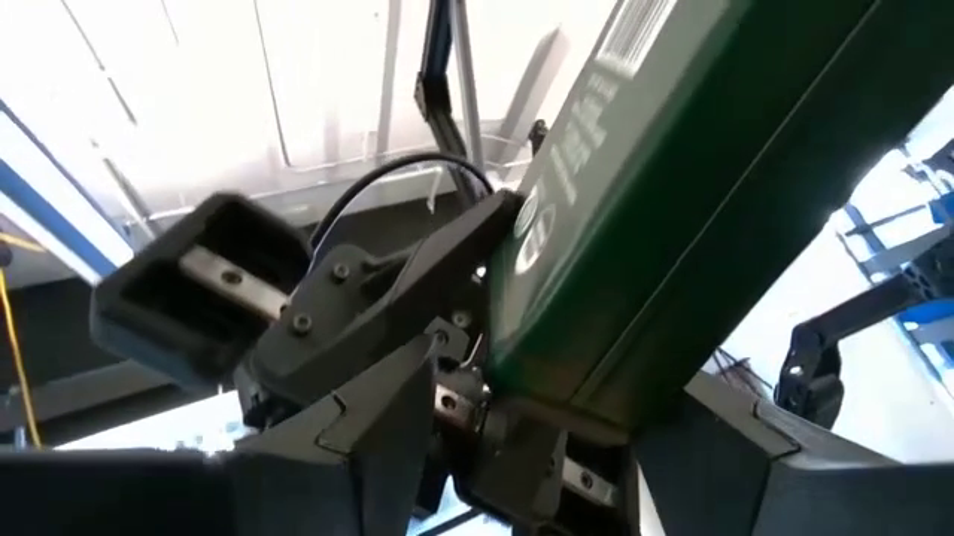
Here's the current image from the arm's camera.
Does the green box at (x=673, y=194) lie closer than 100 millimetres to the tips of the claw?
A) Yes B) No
A)
